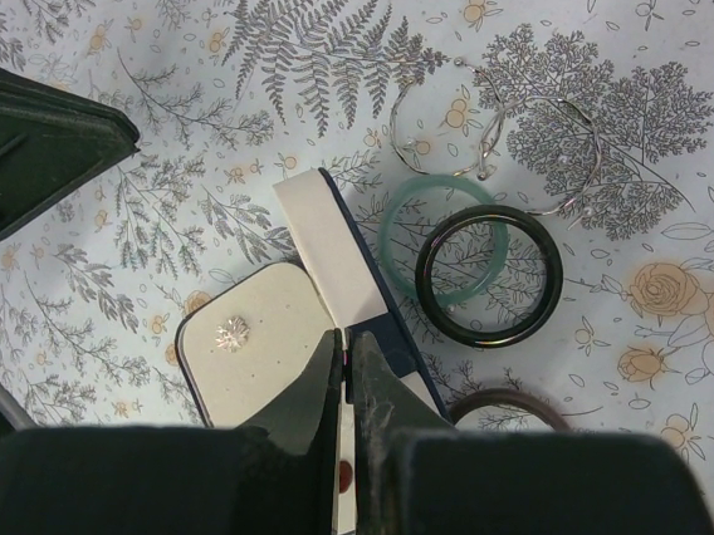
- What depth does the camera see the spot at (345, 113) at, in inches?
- 12.1 inches
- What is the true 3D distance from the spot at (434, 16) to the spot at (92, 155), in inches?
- 8.2 inches
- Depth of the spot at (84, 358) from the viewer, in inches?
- 15.2 inches
